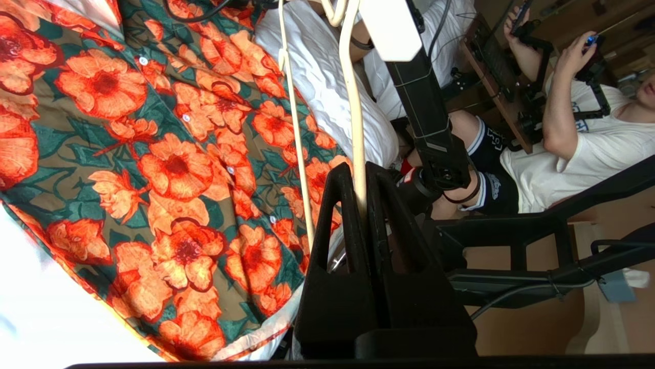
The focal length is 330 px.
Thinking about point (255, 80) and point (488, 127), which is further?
point (488, 127)

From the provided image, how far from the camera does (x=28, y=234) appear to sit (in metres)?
0.351

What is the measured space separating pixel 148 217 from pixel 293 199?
9.51 inches

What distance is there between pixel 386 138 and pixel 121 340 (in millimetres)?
723

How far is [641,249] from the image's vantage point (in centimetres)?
22.2

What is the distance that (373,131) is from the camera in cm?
85.7

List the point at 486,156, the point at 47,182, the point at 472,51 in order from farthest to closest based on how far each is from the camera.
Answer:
the point at 486,156, the point at 472,51, the point at 47,182

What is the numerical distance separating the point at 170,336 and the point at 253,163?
0.291 metres

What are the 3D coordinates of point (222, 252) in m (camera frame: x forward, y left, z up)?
(0.478, 0.151, -0.090)

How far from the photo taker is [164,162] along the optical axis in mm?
471

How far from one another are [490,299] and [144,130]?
480 mm

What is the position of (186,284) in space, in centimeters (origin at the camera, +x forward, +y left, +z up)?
(43.3, 18.5, -12.4)

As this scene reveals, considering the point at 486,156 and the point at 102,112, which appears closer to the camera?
the point at 102,112

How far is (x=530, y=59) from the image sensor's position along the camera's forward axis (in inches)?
51.45

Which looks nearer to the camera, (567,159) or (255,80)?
(255,80)

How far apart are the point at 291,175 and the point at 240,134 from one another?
0.389ft

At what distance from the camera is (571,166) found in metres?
1.250

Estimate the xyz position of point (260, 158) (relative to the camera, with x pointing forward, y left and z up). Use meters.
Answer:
(0.591, 0.118, 0.057)

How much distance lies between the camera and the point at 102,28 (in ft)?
1.541

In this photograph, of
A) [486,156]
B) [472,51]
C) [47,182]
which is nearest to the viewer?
[47,182]

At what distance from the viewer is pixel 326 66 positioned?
2.680 ft

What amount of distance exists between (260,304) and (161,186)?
22.2cm

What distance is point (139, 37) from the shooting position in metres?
0.513
